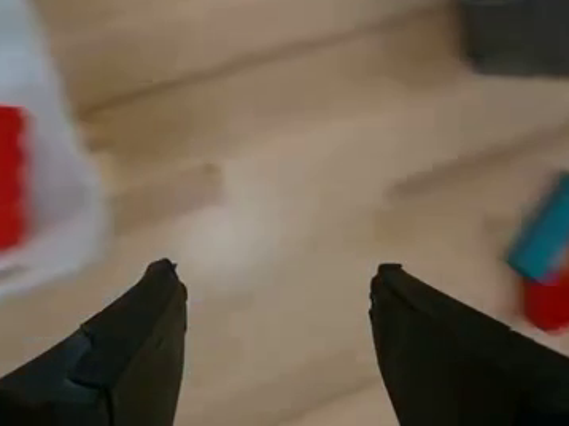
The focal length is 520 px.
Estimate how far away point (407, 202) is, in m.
0.32
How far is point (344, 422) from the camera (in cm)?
32.9
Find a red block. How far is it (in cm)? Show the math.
Location: (555, 296)
Endpoints: (550, 281), (561, 327)
Apparent size = √((561 - 550)² + (327 - 281)²) = 47 px
True size ≈ 3.1 cm
Distance = focal length · true size / apparent size = 520 · 3.1 / 47 = 34.3 cm
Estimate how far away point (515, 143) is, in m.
0.33
